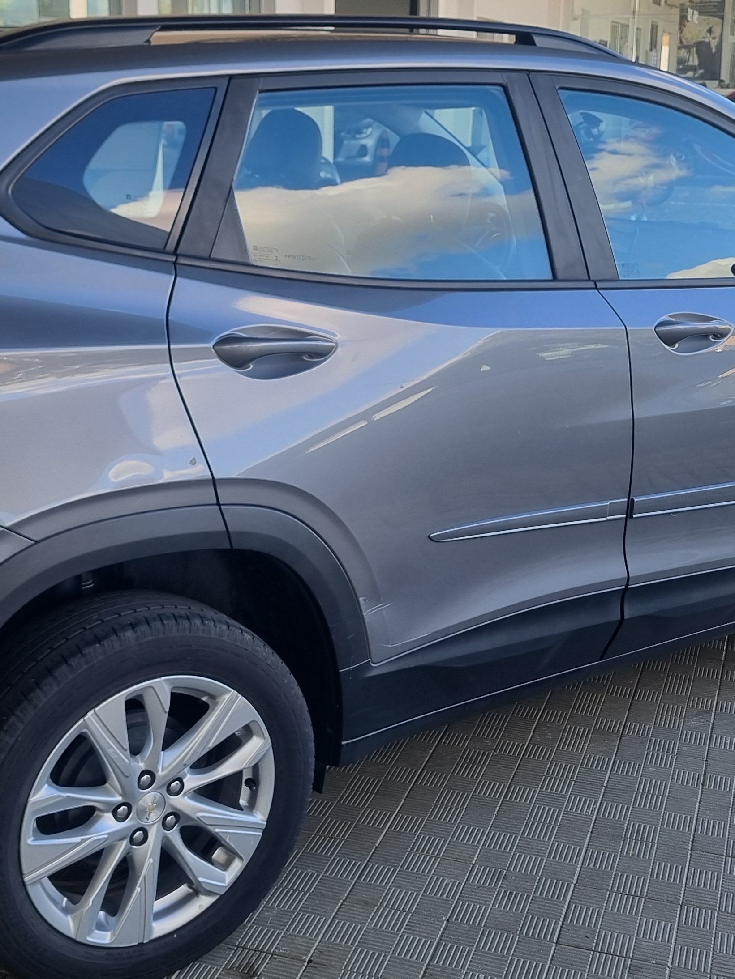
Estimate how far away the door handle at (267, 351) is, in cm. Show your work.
Endpoints: (212, 347), (337, 347)
Actual span: about 20.1 cm
Apparent span = 337 - 212 = 125 px
Focal length: about 1340 px
Depth = focal length * actual span / apparent span = 1340 * 20.1 / 125 = 215.5 cm
